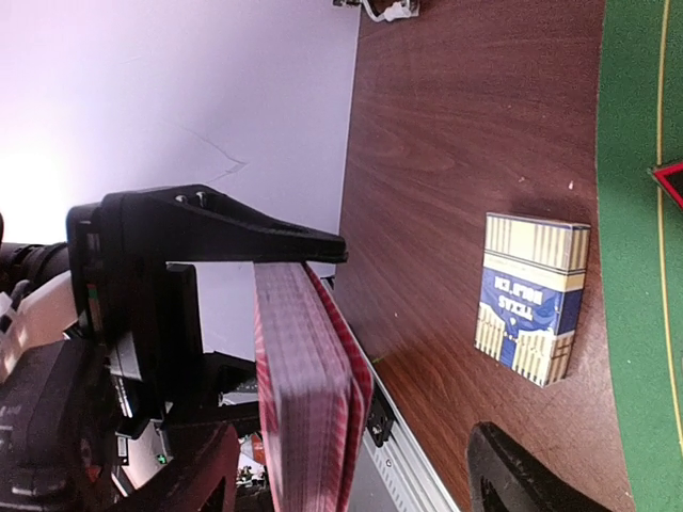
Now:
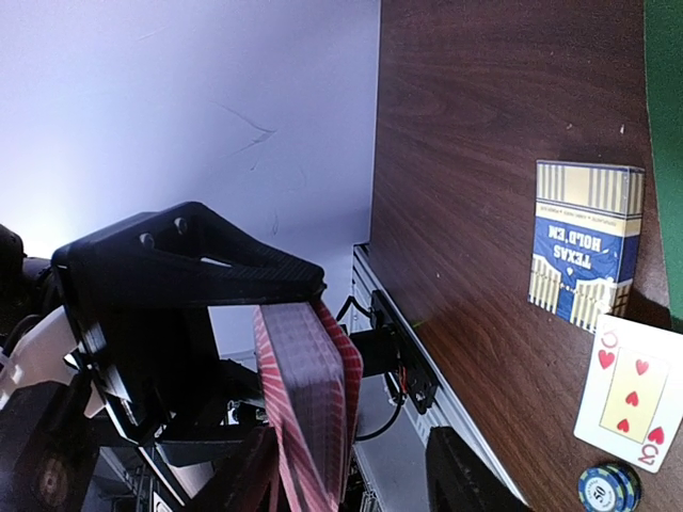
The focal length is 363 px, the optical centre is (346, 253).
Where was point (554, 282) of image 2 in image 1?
[498, 330]
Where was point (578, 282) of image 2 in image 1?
[520, 332]
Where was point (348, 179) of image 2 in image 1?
[316, 214]
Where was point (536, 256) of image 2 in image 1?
[482, 304]
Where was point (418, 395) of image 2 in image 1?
[375, 428]
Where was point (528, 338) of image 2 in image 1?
[477, 380]
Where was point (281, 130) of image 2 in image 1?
[253, 162]
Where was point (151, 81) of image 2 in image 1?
[130, 105]
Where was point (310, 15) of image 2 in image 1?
[288, 50]
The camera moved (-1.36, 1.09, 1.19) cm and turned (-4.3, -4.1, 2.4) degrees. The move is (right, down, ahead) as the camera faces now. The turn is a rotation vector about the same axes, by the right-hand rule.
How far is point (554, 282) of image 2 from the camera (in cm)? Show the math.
Match in image 1: (498, 330)
Lens distortion: too large to triangulate
Estimated depth ≈ 19.2 cm
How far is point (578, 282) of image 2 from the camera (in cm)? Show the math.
Match in image 1: (520, 332)
Lens distortion: too large to triangulate
Estimated depth ≈ 17.2 cm
